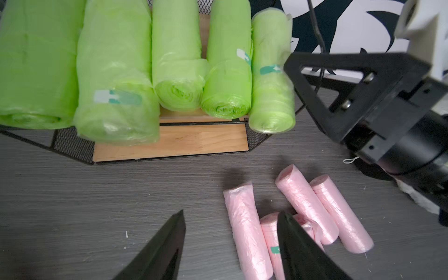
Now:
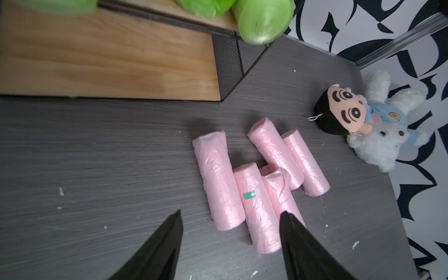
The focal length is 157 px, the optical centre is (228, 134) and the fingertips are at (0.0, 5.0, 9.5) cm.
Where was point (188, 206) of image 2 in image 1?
[219, 253]
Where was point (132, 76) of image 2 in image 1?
[177, 138]
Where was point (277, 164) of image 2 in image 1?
[307, 216]
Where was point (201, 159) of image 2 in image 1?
[231, 211]
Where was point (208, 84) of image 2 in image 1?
[238, 137]
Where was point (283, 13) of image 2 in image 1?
[284, 122]
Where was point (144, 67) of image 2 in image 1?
[185, 129]
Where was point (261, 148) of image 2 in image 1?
[289, 198]
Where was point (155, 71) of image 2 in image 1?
[194, 131]
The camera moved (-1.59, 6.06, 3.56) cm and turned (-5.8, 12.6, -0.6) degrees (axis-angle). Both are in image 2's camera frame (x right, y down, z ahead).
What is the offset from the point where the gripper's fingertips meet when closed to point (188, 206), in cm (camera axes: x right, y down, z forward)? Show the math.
Match in image 1: (219, 253)
Lens distortion: small, but non-square pixels can throw off triangulation
Depth by eye: about 25.1 cm
Right of the camera: about -6.3 cm
Down from the camera: about 10.8 cm
Offset = (right, down, depth) - fingertips = (-6.3, 10.8, 25.1) - (0.0, 5.0, 9.5) = (-6.3, 5.8, 15.6) cm
If I closed now, would that point be between the fingertips? no
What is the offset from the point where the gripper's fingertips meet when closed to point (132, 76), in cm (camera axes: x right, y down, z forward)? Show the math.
Match in image 1: (177, 138)
Lens distortion: small, but non-square pixels can throw off triangulation
Depth by eye: about 24.5 cm
Right of the camera: about -15.1 cm
Down from the camera: about -8.6 cm
Offset = (right, down, depth) - fingertips = (-15.1, -8.6, 24.5) - (0.0, 5.0, 9.5) = (-15.1, -13.6, 15.0) cm
If I closed now, would that point be between the fingertips? no
